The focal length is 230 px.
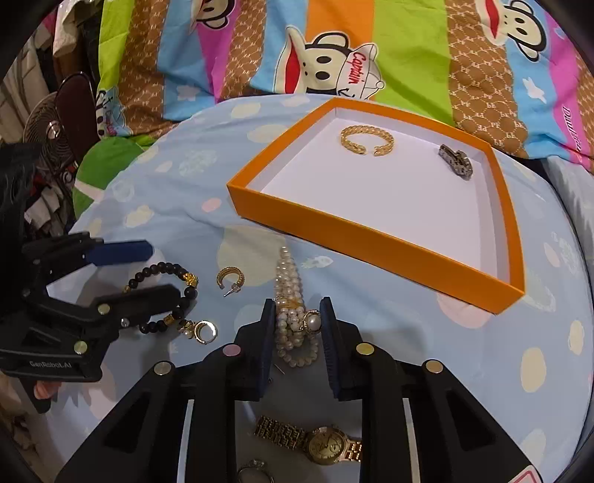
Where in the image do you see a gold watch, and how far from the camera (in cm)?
[327,442], 8.1 cm

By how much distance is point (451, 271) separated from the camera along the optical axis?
105mm

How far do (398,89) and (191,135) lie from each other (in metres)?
0.354

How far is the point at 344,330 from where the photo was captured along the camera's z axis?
0.308ft

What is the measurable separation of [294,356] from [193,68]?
64.5 centimetres

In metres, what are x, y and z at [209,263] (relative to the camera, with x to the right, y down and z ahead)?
(-0.063, 0.009, 0.154)

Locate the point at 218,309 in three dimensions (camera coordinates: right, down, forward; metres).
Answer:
(-0.049, 0.037, 0.134)

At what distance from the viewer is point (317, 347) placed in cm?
11.5

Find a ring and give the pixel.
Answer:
(254, 472)

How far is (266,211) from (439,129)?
22.8 cm

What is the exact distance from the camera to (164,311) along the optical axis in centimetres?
11.6

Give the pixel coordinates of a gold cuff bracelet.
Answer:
(366, 140)

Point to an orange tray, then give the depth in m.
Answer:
(375, 238), 0.118 m

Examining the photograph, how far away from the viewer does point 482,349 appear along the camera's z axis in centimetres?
9.7

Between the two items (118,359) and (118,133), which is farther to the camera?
(118,133)

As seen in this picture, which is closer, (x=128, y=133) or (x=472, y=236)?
(x=472, y=236)

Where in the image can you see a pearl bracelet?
(293, 297)

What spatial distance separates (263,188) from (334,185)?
6.0 centimetres

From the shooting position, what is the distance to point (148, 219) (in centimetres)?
19.2

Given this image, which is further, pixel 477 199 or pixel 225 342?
pixel 477 199

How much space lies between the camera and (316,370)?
4.24 inches

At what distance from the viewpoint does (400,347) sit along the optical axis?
0.108 meters
